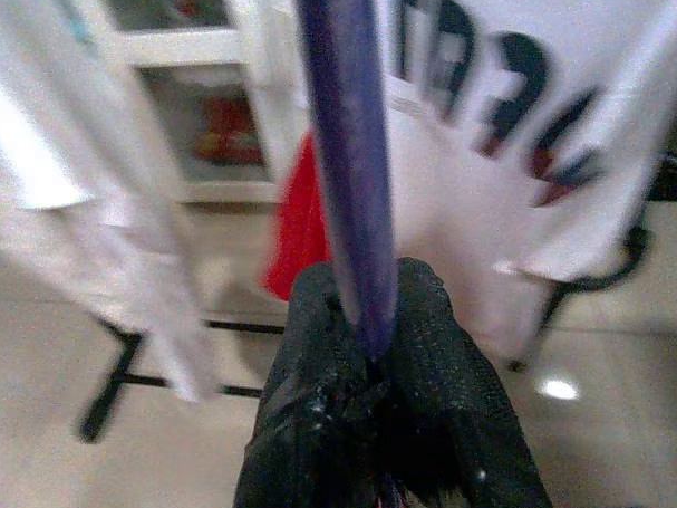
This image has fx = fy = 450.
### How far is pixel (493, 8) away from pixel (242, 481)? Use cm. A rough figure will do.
Approximately 30 cm.

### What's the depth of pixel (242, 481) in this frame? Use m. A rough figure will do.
Approximately 0.06 m.

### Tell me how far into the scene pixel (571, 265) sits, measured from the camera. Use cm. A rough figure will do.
Approximately 32 cm.

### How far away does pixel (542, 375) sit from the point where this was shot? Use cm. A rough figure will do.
Approximately 81 cm.

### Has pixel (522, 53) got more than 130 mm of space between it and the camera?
Yes.

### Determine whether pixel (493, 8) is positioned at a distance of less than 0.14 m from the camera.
No.

